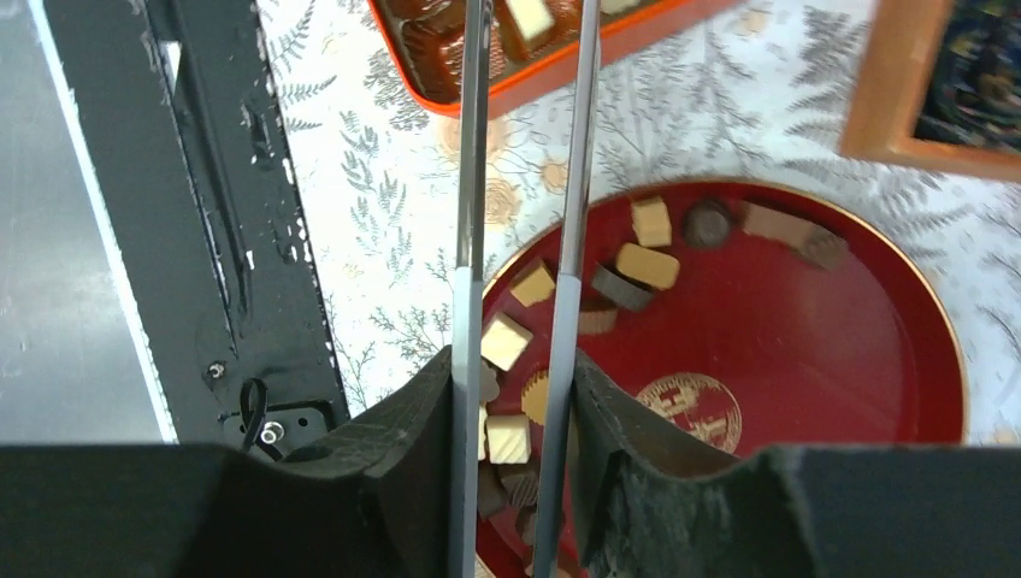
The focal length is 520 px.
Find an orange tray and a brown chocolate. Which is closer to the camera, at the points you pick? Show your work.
Orange tray: pixel (419, 27), depth ≈ 25.6 cm
Brown chocolate: pixel (519, 475), depth ≈ 32.0 cm
Depths: 25.6 < 32.0
Closer to the camera: orange tray
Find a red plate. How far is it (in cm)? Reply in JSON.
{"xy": [796, 352], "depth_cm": 30.9}
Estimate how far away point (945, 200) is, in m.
0.290
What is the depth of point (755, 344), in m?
0.309
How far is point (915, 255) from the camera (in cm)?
29.7
